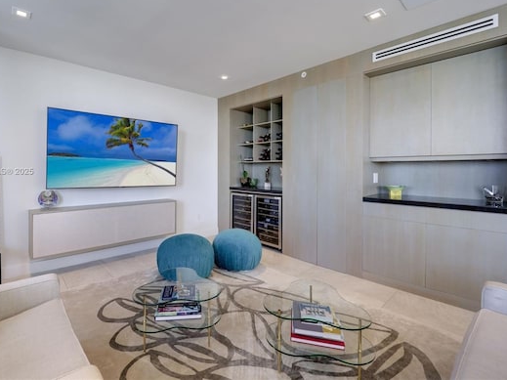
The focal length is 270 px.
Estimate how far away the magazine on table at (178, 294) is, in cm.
199.0
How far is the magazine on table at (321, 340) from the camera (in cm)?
154.6
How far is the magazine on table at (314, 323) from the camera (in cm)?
160.5
